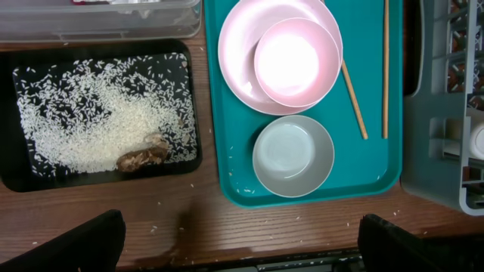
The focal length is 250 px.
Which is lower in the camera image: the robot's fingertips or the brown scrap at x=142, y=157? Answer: In the camera image, the robot's fingertips appear lower than the brown scrap at x=142, y=157.
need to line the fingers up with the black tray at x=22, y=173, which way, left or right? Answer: Confirmed: left.
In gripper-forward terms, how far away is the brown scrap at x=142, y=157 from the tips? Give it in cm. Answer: I'd say 24.2 cm.
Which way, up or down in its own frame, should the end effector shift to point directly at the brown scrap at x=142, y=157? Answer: To aim directly at the brown scrap at x=142, y=157, the end effector must shift, in its own frame, down.
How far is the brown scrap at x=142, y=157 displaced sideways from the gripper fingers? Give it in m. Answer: Roughly 0.149 m to the left for the brown scrap at x=142, y=157.
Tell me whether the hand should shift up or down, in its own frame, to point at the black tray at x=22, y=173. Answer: In the gripper's frame, the vertical direction toward the black tray at x=22, y=173 is down.
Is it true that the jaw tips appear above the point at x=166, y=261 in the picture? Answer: Yes.
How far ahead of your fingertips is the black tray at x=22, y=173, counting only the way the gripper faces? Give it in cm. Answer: 22.8 cm.
